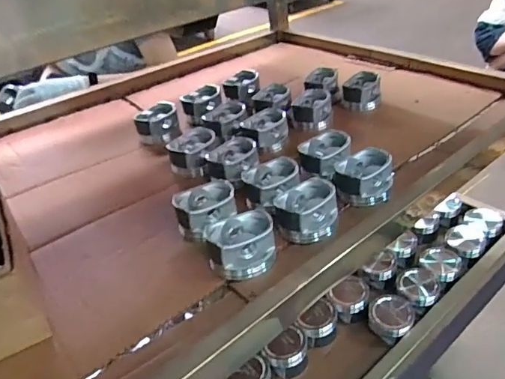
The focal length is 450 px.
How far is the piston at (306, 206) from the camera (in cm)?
56.2
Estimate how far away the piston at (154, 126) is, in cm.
81.6
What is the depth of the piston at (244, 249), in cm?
51.6
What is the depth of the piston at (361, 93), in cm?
84.0
